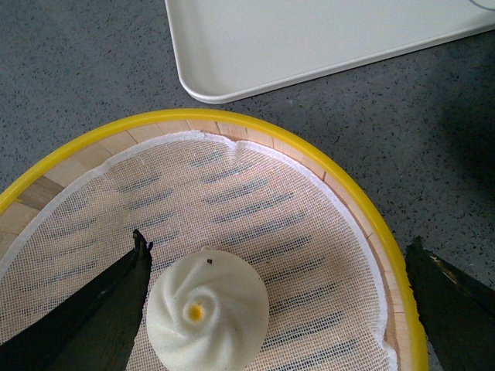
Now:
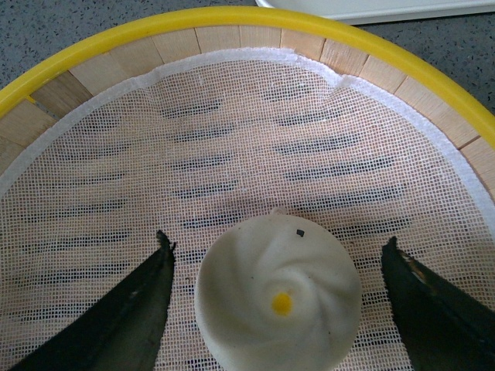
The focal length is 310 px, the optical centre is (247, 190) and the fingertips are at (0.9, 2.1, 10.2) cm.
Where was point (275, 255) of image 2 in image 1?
[191, 279]
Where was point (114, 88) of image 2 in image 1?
[79, 179]
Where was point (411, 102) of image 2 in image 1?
[285, 152]
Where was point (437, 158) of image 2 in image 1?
[314, 188]
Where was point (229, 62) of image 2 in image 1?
[159, 145]
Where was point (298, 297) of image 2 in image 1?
[207, 306]
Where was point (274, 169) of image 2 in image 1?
[203, 217]
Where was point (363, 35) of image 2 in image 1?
[237, 116]
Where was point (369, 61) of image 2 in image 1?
[248, 130]
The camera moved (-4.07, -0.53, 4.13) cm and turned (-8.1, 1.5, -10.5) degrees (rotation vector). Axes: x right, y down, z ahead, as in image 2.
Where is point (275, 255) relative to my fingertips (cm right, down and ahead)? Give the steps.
Match in image 1: (191, 279)
Lens distortion: small
Corrected for the turn = (191, 279) rotated by (8.1, -1.5, 10.5) degrees = (173, 222)
Parallax in x = 173 − 275 = -102 px
Pixels from centre = 173 − 247 = -74 px
Depth = (focal length × move right − pixels from centre × move ahead) / parallax = (310 × (-4.07) − (-74) × 4.13) / (-102) = (-1261.7 − (-305.62)) / (-102) = -956.08 / (-102) = 9.4 cm
Right of the camera = (x − centre x) × depth / focal length = (275 − 247) × 9.4 / 310 = 0.8 cm
Down from the camera = (y − centre y) × depth / focal length = (255 − 190) × 9.4 / 310 = 2.0 cm
From the fingertips = (right, down, depth) − fingertips = (0.8, 2.0, 9.4) − (0.9, 2.1, 10.2) = (-0.1, -0.1, -0.8) cm
Between the fingers? yes
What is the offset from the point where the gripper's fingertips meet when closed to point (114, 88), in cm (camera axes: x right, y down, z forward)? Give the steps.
Match in image 1: (79, 179)
Lens distortion: small
Corrected for the turn = (79, 179) rotated by (8.1, -1.5, 10.5) degrees = (74, 102)
Parallax in x = 74 − 114 = -40 px
Pixels from centre = 74 − 247 = -173 px
Depth = (focal length × move right − pixels from centre × move ahead) / parallax = (310 × (-4.07) − (-173) × 4.13) / (-40) = (-1261.7 − (-714.49)) / (-40) = -547.21 / (-40) = 13.7 cm
Right of the camera = (x − centre x) × depth / focal length = (114 − 247) × 13.7 / 310 = -5.9 cm
Down from the camera = (y − centre y) × depth / focal length = (88 − 190) × 13.7 / 310 = -4.5 cm
From the fingertips = (right, down, depth) − fingertips = (-5.9, -4.5, 13.7) − (0.9, 2.1, 10.2) = (-6.8, -6.6, 3.5) cm
Between the fingers? no
